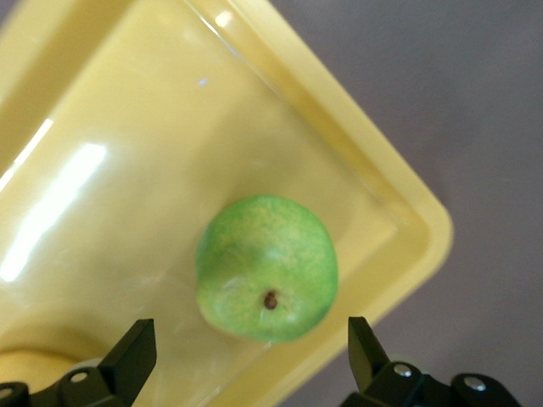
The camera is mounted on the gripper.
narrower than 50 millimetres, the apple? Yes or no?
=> no
